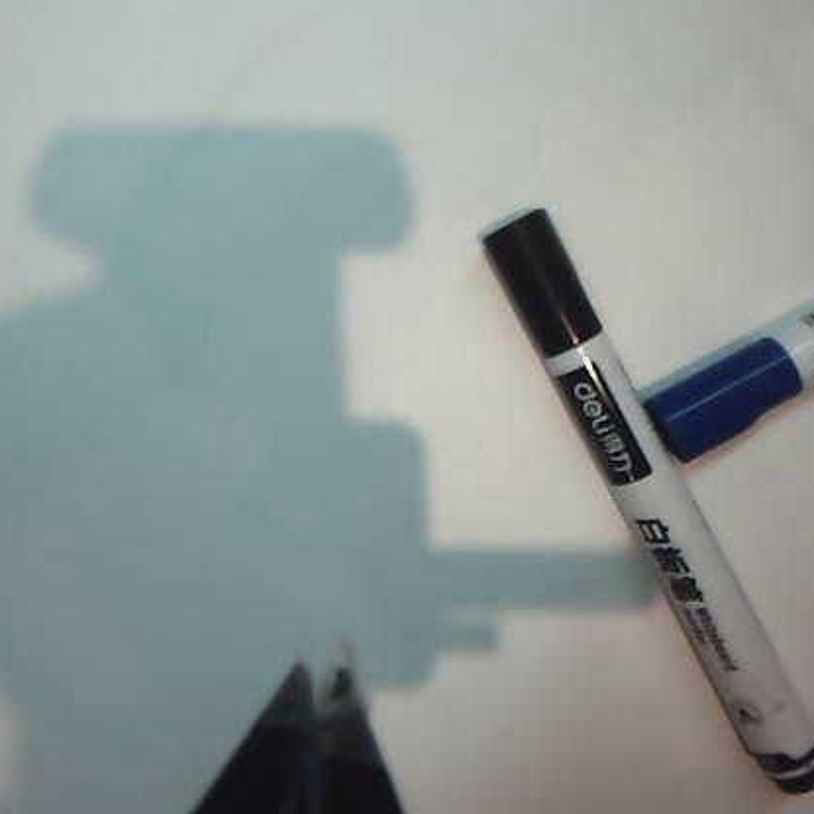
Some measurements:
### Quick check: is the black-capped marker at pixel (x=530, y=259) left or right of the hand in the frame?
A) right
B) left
A) right

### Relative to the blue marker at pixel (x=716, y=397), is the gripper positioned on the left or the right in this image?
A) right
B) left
B) left

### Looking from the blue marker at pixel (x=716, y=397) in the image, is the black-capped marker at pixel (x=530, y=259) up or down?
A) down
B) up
B) up

